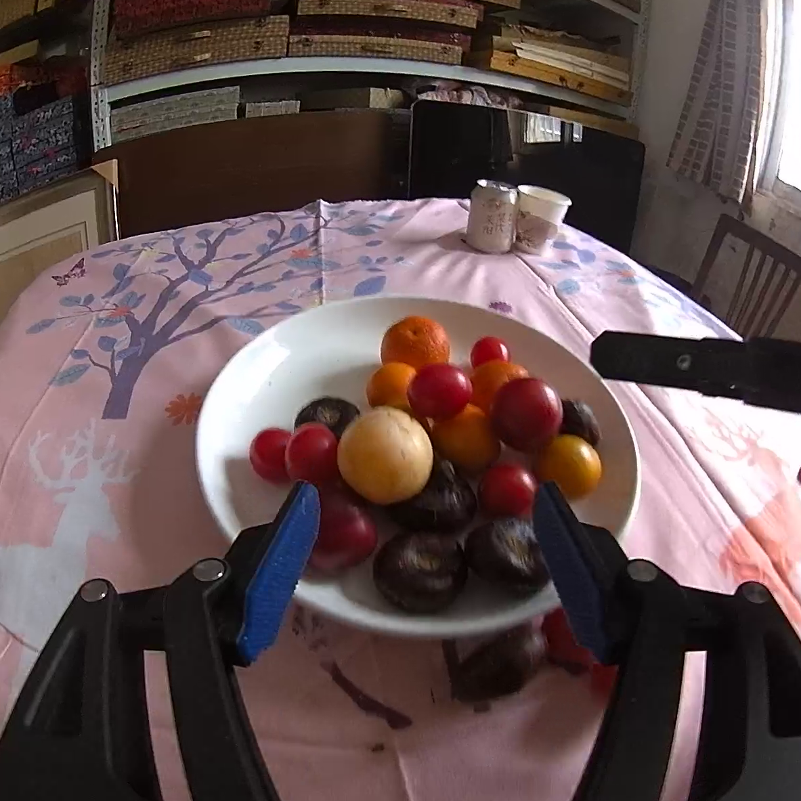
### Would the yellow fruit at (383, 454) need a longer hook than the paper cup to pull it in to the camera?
no

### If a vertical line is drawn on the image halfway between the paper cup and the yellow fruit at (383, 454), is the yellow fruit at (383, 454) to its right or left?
left

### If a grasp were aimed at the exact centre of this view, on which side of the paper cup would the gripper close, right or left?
left

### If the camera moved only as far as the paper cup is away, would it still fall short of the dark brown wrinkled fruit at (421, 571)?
no

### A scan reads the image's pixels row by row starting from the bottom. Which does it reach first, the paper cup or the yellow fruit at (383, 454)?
the yellow fruit

